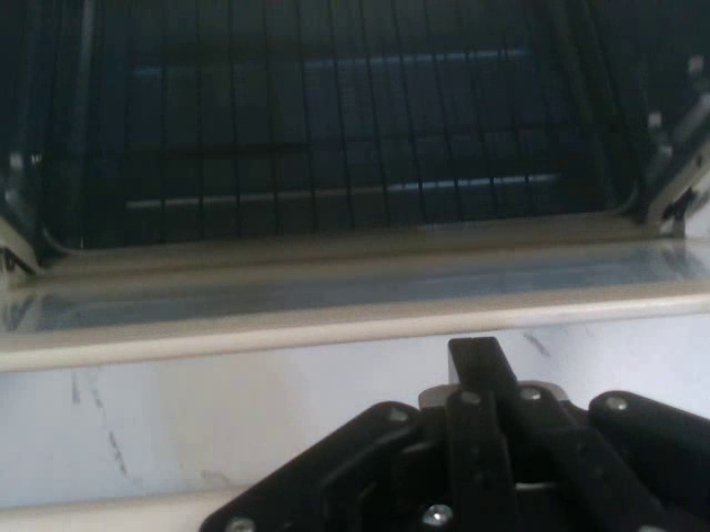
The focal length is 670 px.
Input: what is the distance from camera to the point at (156, 224) minus the distance to the point at (624, 429)
Output: 0.313 metres.
Input: Please identify which of the rack at (334, 133) and the point at (10, 201) is nearest the camera.
Output: The point at (10, 201).
Input: the depth at the point at (233, 311)?
Output: 0.422 metres.
